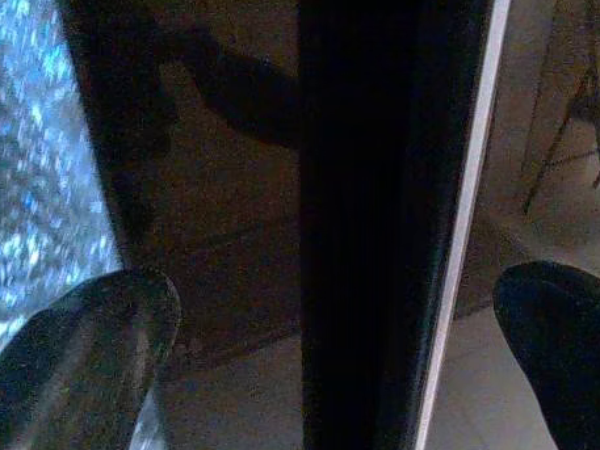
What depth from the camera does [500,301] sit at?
117 millimetres

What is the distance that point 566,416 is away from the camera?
0.255ft

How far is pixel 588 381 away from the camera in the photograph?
7.2 cm

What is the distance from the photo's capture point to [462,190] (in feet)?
0.374

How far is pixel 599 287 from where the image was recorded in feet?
0.260

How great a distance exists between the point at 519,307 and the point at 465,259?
0.031 metres

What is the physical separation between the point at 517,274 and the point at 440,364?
43mm

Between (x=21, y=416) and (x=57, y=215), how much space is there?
13.2 centimetres

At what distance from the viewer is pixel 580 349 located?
74 millimetres

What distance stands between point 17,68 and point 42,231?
55mm

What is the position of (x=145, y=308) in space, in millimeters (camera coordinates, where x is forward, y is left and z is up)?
(84, 25, -13)

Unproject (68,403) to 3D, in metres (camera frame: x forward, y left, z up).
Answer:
(0.063, 0.027, -0.021)

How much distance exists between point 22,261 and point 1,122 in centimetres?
5.1

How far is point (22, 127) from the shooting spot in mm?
167

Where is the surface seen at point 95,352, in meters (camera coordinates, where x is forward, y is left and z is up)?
(0.070, 0.027, -0.017)

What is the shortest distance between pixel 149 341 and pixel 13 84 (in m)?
0.115

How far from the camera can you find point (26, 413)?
59mm

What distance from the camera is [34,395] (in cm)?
6.1
